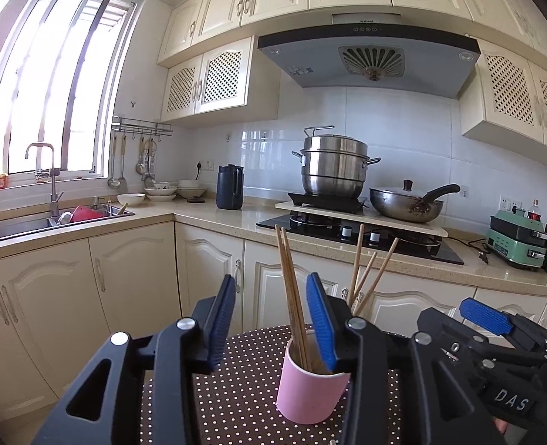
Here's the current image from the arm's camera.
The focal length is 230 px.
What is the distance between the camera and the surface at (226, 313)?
From where the picture was taken, the surface at (226, 313) is about 98 millimeters away.
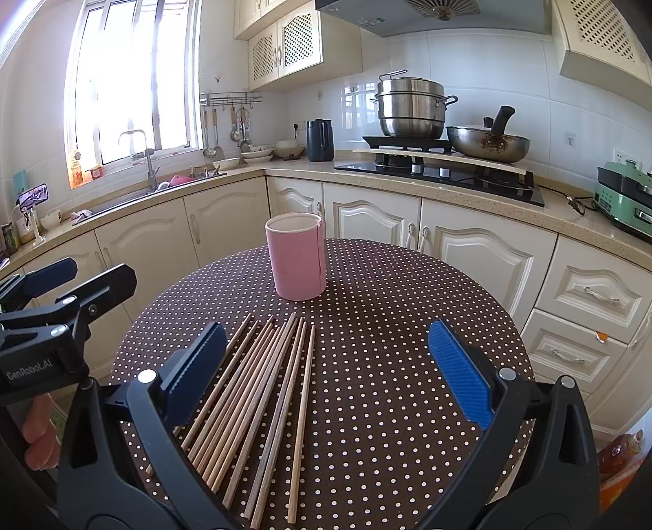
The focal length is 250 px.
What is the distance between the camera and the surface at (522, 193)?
From where the picture was taken, the surface at (522, 193) is about 595 millimeters away.
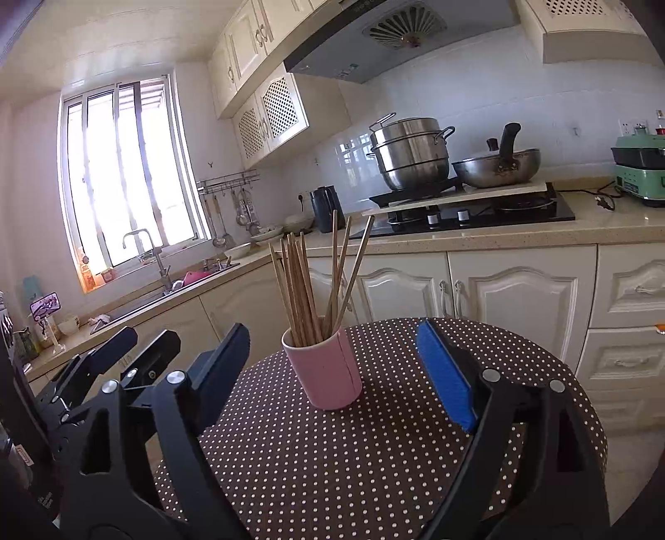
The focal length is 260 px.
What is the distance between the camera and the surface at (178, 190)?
From where the picture was taken, the surface at (178, 190) is about 1446 millimeters away.
